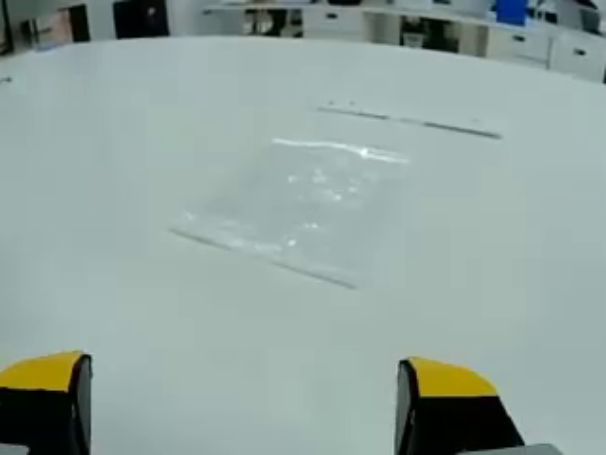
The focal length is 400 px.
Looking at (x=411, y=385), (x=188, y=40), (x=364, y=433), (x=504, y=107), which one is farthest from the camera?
(x=188, y=40)

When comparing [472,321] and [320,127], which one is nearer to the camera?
[472,321]

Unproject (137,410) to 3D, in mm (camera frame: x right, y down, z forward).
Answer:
(-89, 108, 197)

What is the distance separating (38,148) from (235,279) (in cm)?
41.8

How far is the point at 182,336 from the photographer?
0.806ft

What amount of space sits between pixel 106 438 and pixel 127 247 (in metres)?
0.179

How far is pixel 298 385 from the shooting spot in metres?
0.220

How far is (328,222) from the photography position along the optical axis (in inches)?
13.91

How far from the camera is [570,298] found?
26.4 cm

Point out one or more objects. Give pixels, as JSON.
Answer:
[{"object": "clear plastic zip bag", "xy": [315, 194]}, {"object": "white table", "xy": [582, 253]}, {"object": "thin clear strip", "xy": [408, 122]}]

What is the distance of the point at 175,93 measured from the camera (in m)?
0.683

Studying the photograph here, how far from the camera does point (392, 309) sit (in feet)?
0.882

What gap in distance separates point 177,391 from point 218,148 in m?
0.331

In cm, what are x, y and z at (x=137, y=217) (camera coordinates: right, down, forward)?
(-15.6, -0.7, 35.6)

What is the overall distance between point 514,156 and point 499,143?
4.1 cm

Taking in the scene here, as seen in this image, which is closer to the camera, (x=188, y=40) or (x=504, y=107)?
(x=504, y=107)

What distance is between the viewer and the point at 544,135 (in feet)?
1.725

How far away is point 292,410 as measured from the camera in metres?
0.206
